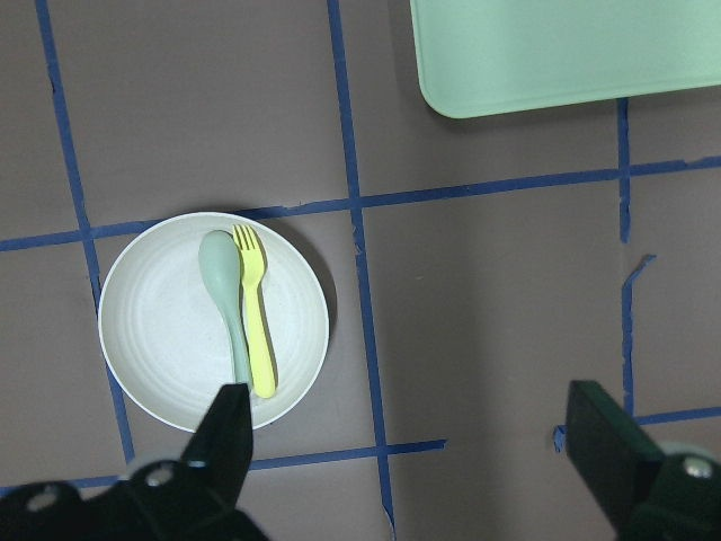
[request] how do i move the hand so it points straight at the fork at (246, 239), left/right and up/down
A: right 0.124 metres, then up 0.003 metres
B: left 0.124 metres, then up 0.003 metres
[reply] B
